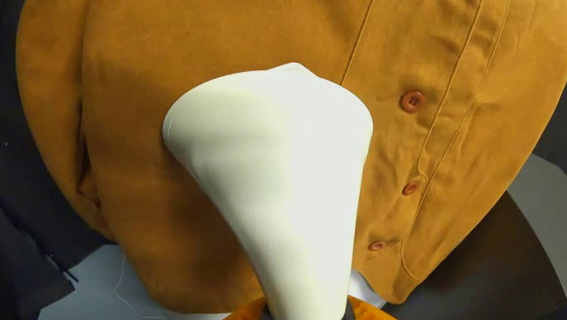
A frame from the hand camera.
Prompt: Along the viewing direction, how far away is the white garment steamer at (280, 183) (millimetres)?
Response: About 113 mm.

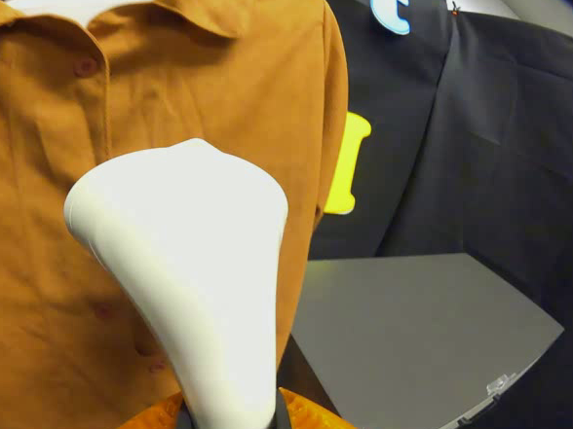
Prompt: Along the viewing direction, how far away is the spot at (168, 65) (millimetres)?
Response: About 179 mm.

